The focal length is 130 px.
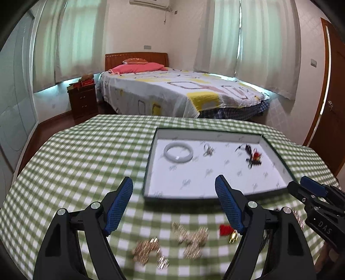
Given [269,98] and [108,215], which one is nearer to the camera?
[108,215]

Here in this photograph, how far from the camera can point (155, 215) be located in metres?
0.186

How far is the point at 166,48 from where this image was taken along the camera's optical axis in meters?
2.371

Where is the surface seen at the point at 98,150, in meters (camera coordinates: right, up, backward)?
(-0.198, -0.017, -0.305)

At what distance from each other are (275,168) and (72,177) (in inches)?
19.78

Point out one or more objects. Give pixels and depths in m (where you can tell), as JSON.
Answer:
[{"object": "pale jade bangle", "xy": [178, 151]}, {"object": "bed", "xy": [181, 92], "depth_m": 0.572}, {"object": "red-and-black charm", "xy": [254, 156], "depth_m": 0.301}, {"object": "nightstand", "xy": [83, 101], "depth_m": 1.573}, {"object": "shallow white-lined tray", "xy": [278, 157], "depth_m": 0.275}]

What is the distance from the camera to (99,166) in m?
0.261

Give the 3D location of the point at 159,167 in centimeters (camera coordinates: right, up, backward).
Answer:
(-3.1, -4.9, -27.4)

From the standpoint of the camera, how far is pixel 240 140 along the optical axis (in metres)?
0.367

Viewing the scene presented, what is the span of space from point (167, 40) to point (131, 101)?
2.347 metres

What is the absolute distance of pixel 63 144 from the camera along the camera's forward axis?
0.315 metres

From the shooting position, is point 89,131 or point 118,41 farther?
point 118,41

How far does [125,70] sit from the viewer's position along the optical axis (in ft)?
5.501

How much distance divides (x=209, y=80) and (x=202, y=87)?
561 millimetres

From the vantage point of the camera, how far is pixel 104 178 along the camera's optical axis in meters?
0.236

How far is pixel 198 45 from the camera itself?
1733 mm

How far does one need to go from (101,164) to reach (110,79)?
149.5 centimetres
